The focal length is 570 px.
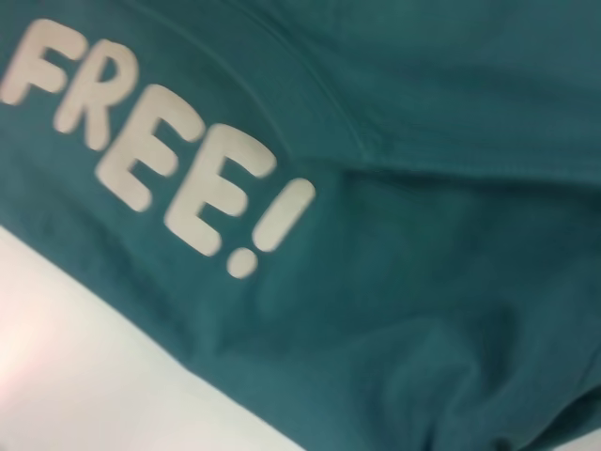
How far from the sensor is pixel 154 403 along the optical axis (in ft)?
0.805

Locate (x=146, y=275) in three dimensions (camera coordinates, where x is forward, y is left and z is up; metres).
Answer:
(0.252, 0.071, -0.022)

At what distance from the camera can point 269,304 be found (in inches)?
9.30

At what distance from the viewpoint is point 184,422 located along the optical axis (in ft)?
0.787

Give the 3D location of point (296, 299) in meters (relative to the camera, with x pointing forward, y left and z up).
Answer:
(0.234, 0.004, -0.030)

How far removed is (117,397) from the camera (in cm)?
25.1

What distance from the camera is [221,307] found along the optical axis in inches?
9.43

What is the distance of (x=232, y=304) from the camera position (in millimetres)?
239

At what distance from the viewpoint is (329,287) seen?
231 millimetres

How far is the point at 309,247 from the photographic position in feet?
0.765

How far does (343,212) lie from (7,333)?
0.172m

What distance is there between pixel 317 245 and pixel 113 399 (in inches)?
4.49

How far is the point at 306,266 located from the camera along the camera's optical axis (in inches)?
9.20

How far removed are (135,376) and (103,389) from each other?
1.7 cm

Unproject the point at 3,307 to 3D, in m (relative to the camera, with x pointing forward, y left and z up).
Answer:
(0.276, 0.146, -0.039)
